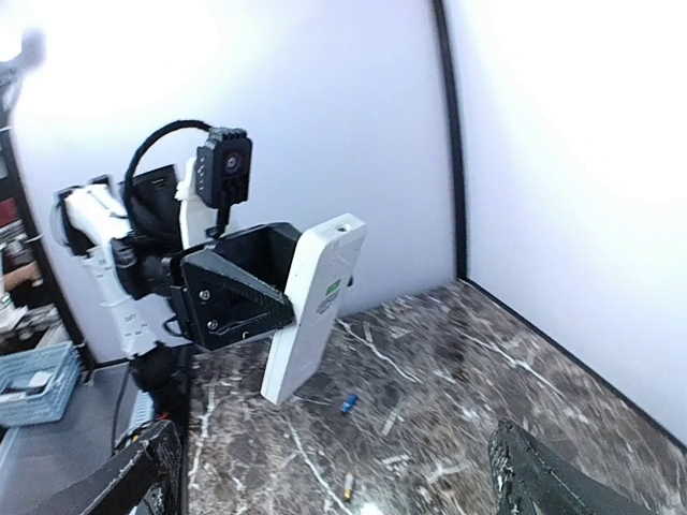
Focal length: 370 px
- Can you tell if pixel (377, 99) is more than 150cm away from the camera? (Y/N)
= N
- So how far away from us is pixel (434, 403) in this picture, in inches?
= 22.4
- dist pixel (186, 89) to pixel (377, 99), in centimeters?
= 41.0
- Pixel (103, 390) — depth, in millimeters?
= 696
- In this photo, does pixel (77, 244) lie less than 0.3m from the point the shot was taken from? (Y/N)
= N
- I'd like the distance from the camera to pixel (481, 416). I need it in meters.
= 0.520
